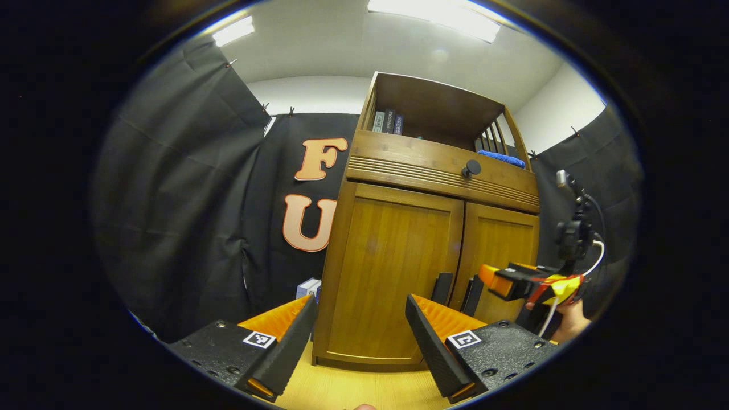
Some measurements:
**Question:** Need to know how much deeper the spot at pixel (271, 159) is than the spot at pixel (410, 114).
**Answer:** 21.4 centimeters.

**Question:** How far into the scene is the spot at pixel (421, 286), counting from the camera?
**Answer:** 34.0 centimeters.

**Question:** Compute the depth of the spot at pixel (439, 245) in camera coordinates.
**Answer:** 36.1 centimeters.

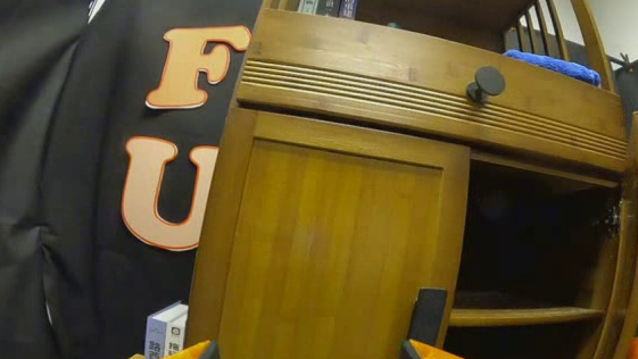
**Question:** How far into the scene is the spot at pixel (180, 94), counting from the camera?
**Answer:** 93.7 centimeters.

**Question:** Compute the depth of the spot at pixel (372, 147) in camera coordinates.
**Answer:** 39.2 centimeters.

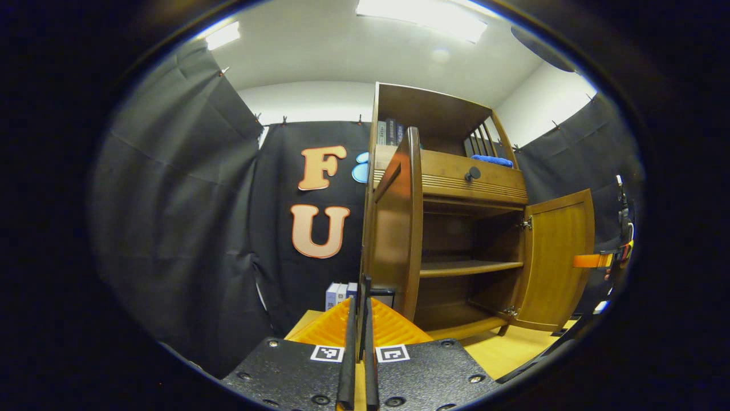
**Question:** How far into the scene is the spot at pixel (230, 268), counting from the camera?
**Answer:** 67.5 centimeters.

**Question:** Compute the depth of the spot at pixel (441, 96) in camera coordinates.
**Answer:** 65.3 centimeters.

